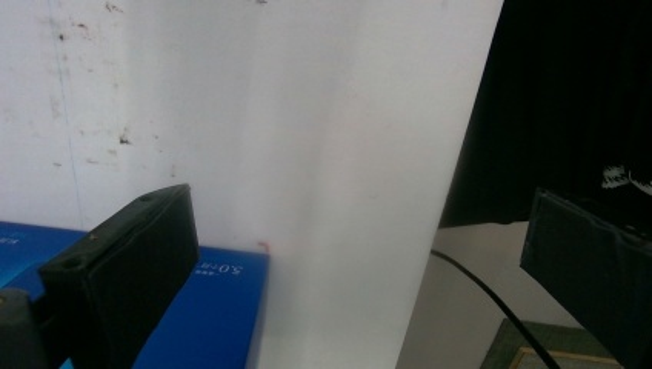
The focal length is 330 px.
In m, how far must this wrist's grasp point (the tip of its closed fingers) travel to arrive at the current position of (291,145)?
0.151

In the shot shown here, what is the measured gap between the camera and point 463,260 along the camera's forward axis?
112.2cm

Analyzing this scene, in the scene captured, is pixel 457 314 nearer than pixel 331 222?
No

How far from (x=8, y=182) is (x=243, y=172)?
0.184 m

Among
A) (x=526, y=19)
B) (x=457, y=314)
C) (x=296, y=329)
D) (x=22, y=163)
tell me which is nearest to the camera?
(x=22, y=163)

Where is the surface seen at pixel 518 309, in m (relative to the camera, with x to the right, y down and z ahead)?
(0.703, 0.456, 1.209)

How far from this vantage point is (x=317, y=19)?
0.224 meters

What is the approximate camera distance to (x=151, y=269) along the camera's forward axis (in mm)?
73

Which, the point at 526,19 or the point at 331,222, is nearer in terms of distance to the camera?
the point at 331,222

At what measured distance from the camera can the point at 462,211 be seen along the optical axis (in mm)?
423

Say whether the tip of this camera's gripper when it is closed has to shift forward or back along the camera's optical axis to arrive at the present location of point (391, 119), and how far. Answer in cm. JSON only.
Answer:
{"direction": "forward", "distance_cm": 13.7}

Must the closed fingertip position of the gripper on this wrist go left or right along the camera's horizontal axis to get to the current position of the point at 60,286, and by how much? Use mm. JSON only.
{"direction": "left", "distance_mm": 54}

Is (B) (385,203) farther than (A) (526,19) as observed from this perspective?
No

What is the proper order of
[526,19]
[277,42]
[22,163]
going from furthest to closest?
[526,19], [22,163], [277,42]

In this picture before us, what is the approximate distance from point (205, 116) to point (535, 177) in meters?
0.367

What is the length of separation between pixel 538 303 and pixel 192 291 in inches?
52.93

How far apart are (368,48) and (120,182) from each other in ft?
0.705

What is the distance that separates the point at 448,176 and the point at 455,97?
62 mm

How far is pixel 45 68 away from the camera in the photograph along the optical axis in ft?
0.754

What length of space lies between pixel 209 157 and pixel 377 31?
15.3 centimetres

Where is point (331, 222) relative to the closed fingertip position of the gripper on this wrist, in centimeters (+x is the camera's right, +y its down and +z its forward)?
(-0.5, 2.4, 16.6)

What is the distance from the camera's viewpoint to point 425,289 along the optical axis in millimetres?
1166

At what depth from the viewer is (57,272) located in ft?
0.179

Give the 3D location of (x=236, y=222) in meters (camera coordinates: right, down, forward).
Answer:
(-0.075, 0.031, 0.277)

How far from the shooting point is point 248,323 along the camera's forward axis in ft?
0.702

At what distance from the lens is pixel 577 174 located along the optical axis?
37.8 cm

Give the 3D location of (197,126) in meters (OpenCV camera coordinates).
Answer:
(-0.096, -0.043, 0.248)
